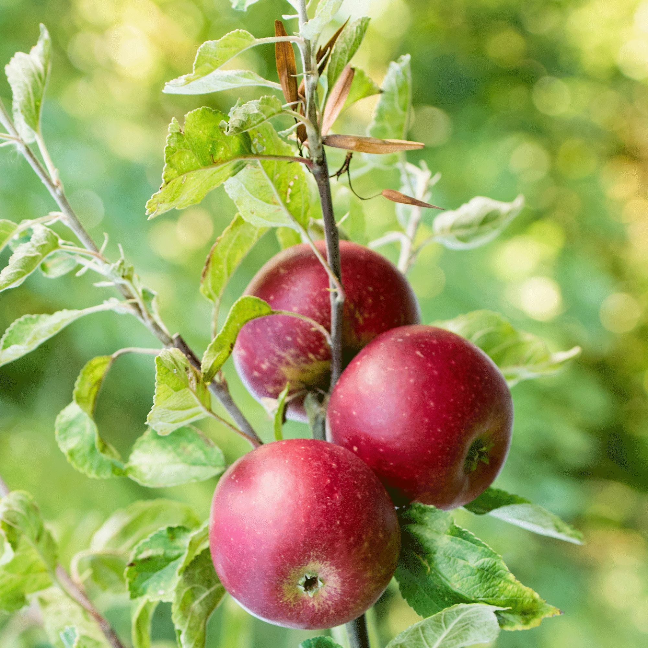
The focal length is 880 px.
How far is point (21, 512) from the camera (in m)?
0.41
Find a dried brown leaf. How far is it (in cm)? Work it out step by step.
Position in the image: (370, 144)
Edges: (323, 140), (422, 147)
Size in the image = sqrt((422 - 323)^2 + (147 - 140)^2) = 99 px
Actual size: about 3.6 cm
Distance from the camera = focal length * actual size / size in the image = 880 * 3.6 / 99 = 32.0 cm
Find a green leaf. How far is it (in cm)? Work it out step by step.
Position in the image: (458, 571)
Edges: (401, 536), (540, 619)
Size in the image = sqrt((540 - 401)^2 + (619 - 536)^2) = 162 px
Actual size: about 6.1 cm
Distance from the camera = focal length * actual size / size in the image = 880 * 6.1 / 162 = 33.1 cm
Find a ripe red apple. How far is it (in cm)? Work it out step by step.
Position in the image: (302, 534)
Edges: (232, 464), (374, 602)
Size in the image = sqrt((374 - 232)^2 + (602 - 464)^2) = 198 px
Actual size: about 7.3 cm
Distance from the camera = focal length * actual size / size in the image = 880 * 7.3 / 198 = 32.4 cm
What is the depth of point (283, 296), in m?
0.39
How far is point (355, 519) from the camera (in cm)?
32.1
